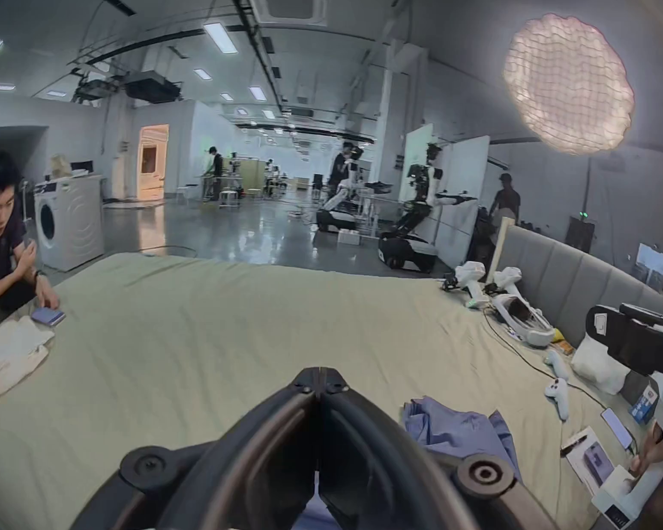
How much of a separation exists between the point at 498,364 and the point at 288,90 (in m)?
8.087

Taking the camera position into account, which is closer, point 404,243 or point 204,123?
point 404,243

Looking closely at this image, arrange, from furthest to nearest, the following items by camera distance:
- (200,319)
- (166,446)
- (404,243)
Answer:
(404,243)
(200,319)
(166,446)

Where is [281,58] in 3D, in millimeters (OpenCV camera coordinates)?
(-1338, -5820, 5121)

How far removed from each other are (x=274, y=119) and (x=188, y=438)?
8030mm

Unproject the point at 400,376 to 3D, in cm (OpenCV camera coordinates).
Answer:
(15.5, 24.7, 48.9)

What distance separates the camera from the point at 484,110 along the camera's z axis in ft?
18.184

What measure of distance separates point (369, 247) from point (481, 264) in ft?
8.840

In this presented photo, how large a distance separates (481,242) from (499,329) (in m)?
2.893

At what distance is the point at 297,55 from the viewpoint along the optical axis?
16.484 feet

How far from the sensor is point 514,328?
0.705 metres

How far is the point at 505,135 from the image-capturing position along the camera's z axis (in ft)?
19.045

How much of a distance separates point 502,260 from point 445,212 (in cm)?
238.9

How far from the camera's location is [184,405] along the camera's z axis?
1.044 feet

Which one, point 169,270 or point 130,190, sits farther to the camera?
point 130,190

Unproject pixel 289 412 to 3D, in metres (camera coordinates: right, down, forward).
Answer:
(-0.014, 0.052, 0.074)

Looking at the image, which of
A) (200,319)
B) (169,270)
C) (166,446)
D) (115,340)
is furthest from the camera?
(169,270)

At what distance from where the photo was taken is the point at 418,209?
266.3cm

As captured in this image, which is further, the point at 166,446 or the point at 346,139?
the point at 346,139

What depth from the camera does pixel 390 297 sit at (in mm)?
887

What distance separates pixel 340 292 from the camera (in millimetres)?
863

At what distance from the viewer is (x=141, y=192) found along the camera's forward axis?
5.391m

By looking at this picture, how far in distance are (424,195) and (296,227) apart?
238.1 centimetres
